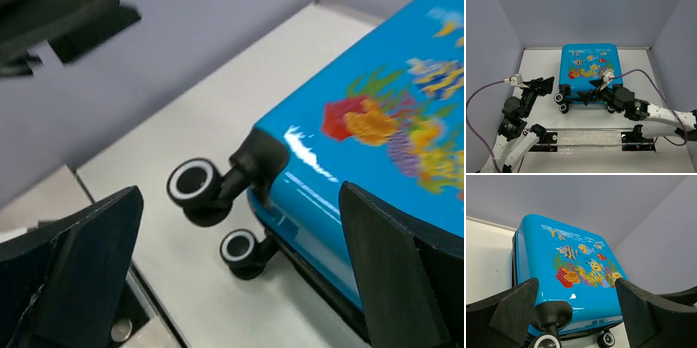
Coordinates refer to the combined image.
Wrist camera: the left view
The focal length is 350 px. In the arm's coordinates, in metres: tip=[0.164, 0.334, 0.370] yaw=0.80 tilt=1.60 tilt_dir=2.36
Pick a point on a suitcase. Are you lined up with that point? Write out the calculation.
Suitcase: pixel (424, 136)
Going straight down, the gripper lands at: (282, 295)
Offset right in the image ~ 0.138 m
Offset up in the image ~ 0.126 m
Image right, in the arm's axes = (cos(yaw), sin(yaw)) = (cos(0.80), sin(0.80)) = (0.697, 0.717)
Image up, in the arm's axes = (-sin(yaw), cos(yaw)) = (-0.717, 0.697)
Move = offset right * image right + offset up * image up = 0.138 * (0.697, 0.717) + 0.126 * (-0.717, 0.697) = (0.006, 0.187) m
Goal = tip + move = (0.164, 0.334) + (0.006, 0.187) = (0.170, 0.521) m
Length of the move = sqrt(0.006**2 + 0.187**2) = 0.187 m
Lined up (within 0.02 m)? 0.187 >= 0.02, so no
